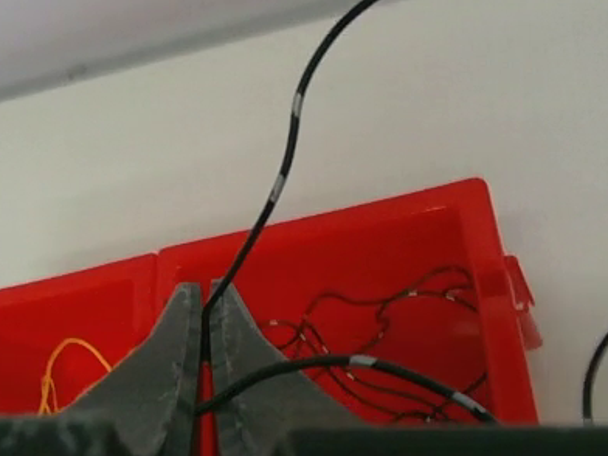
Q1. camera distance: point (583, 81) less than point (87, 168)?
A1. Yes.

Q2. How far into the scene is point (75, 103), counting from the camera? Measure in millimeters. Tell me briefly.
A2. I'd estimate 424 mm.

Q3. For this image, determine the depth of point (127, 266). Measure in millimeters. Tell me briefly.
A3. I'd say 257 mm.

